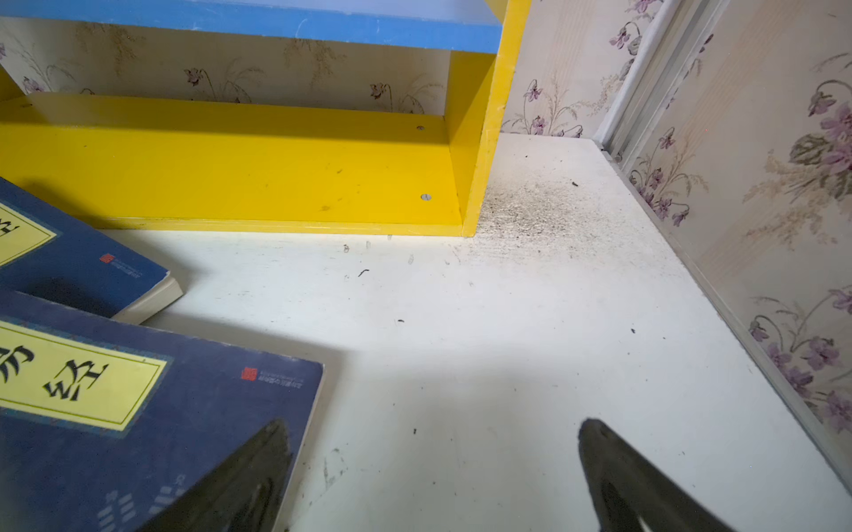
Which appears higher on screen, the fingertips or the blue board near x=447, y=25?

the blue board near x=447, y=25

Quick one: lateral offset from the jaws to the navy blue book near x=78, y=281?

left by 211 millimeters

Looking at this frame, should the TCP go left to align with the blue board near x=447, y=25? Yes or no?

no

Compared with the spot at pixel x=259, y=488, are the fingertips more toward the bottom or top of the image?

top

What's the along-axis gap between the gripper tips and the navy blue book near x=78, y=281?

96 millimeters

